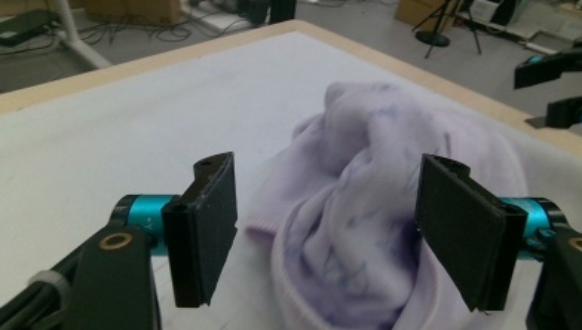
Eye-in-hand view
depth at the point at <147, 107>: 0.3 m
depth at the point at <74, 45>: 1.6 m
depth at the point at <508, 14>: 2.8 m
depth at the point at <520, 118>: 0.4 m
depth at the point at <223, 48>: 0.5 m
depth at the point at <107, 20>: 2.1 m
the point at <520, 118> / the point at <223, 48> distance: 0.4 m
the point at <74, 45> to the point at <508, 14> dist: 3.3 m
